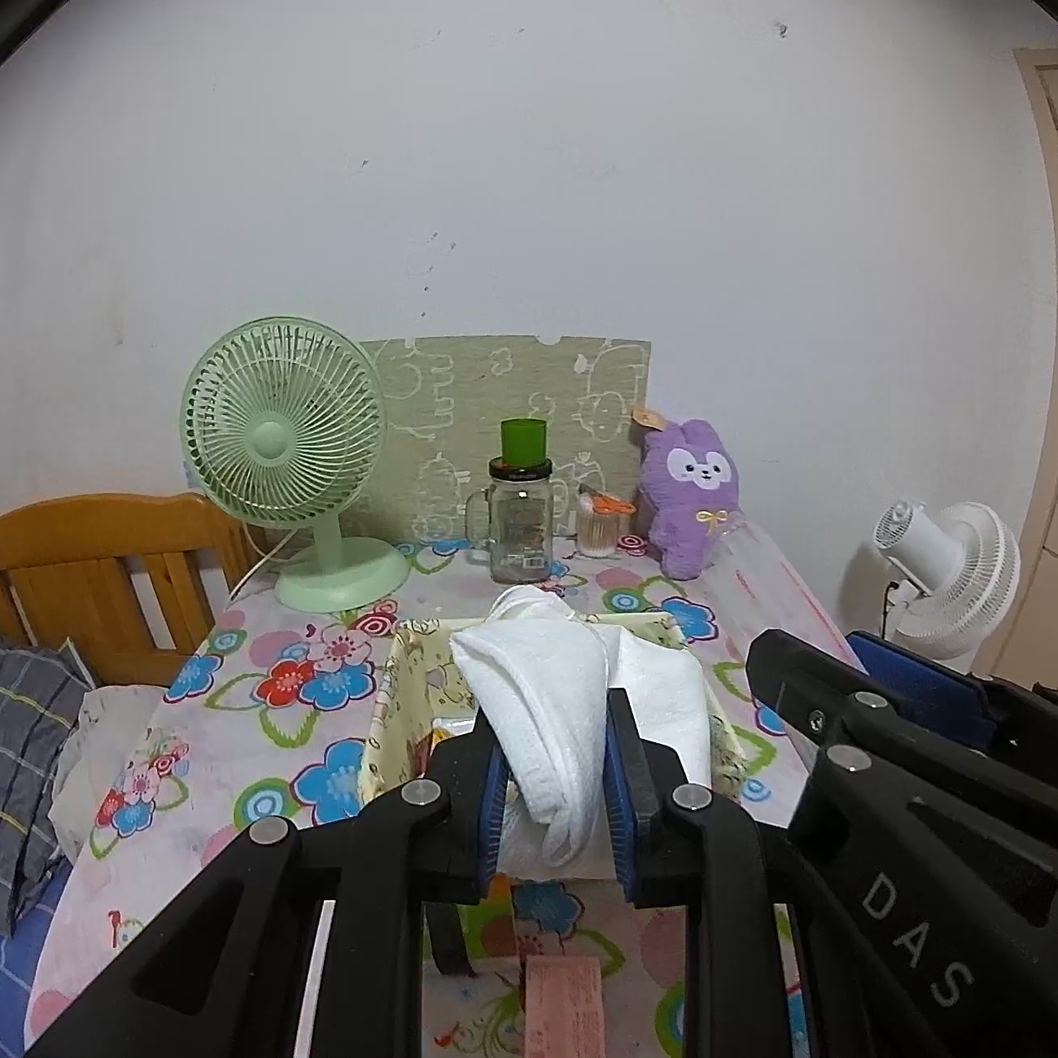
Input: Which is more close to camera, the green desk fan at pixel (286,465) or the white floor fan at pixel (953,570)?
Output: green desk fan
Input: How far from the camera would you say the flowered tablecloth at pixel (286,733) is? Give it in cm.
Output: 35.7
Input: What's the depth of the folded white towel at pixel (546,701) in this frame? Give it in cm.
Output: 9.5
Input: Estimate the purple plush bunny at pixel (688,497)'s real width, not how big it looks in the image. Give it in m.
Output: 0.131
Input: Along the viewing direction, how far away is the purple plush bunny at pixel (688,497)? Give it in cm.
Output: 60.4
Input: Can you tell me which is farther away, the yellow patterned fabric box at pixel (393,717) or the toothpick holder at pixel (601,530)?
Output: toothpick holder
